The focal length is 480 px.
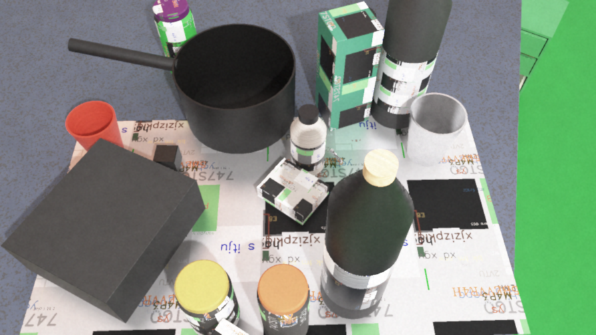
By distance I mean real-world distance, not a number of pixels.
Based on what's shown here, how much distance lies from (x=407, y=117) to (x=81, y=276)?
1.827 ft

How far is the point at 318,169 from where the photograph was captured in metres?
0.786

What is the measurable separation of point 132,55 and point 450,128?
1.736 feet

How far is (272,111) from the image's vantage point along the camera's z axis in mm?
759

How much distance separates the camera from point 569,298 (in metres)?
1.628

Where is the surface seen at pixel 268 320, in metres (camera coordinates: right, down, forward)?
(-0.034, 0.178, 0.559)

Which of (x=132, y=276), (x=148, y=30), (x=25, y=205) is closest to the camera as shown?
(x=132, y=276)

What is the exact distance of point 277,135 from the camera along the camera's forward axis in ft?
2.695

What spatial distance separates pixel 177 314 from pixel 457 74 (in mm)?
660

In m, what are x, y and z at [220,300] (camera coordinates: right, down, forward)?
(-0.090, 0.153, 0.556)

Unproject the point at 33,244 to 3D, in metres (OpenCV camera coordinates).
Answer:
(-0.348, 0.102, 0.633)

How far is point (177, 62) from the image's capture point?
0.787m

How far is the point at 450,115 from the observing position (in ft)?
2.534

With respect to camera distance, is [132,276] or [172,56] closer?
[132,276]

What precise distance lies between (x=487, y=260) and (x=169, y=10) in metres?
0.644

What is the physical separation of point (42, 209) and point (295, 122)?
0.375 m

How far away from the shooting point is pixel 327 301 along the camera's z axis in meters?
0.652

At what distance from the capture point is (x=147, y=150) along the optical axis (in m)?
0.824

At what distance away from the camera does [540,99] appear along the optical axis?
2141 mm

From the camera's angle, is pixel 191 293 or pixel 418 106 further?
pixel 418 106

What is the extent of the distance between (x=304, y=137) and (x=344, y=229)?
0.267 meters

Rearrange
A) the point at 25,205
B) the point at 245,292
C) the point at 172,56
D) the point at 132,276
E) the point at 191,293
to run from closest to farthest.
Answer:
1. the point at 191,293
2. the point at 132,276
3. the point at 245,292
4. the point at 25,205
5. the point at 172,56

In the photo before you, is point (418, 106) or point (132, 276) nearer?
point (132, 276)
